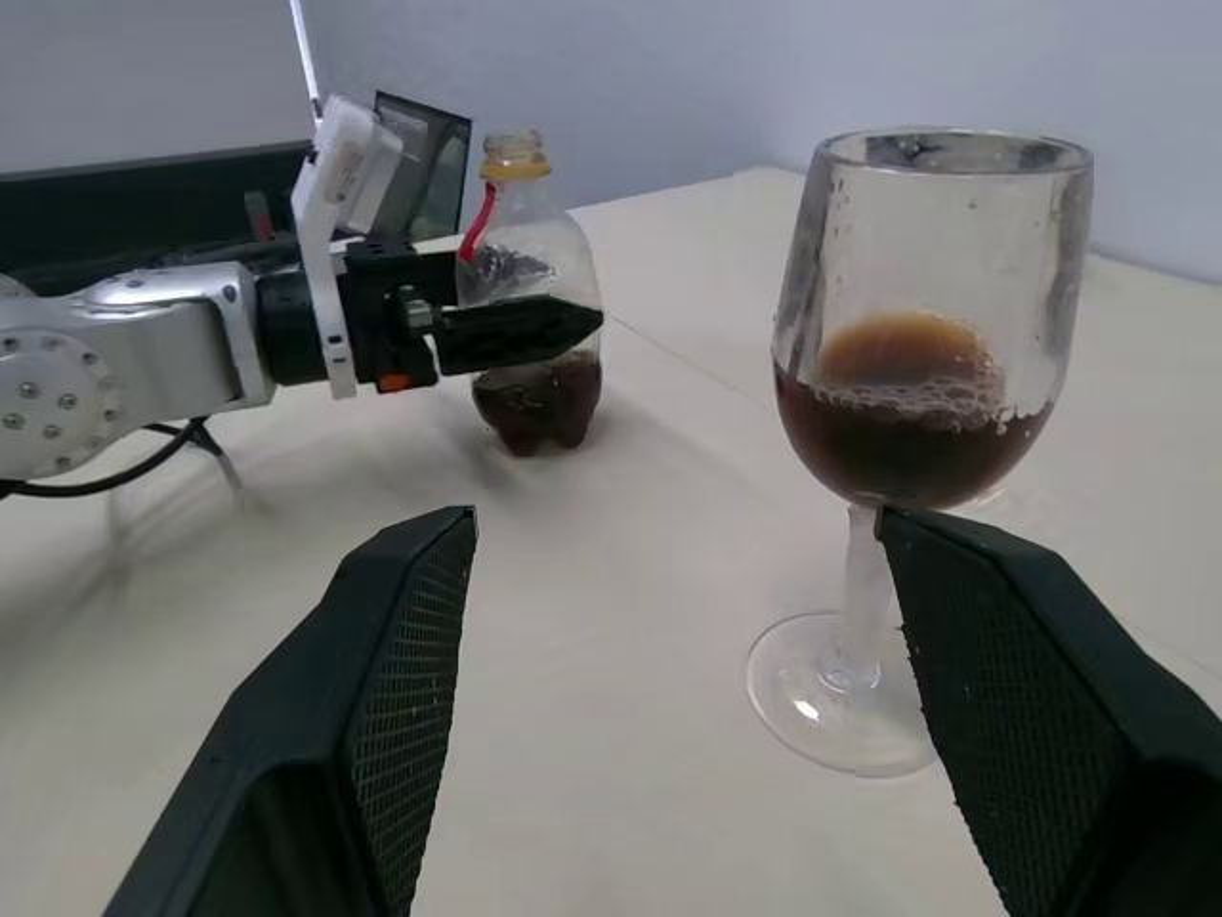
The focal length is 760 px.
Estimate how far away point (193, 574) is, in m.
0.320
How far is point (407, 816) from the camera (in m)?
0.071
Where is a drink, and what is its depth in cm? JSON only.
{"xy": [902, 419], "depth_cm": 16.8}
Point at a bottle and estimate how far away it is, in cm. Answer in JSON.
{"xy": [524, 247], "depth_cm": 34.1}
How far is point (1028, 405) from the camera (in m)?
0.167
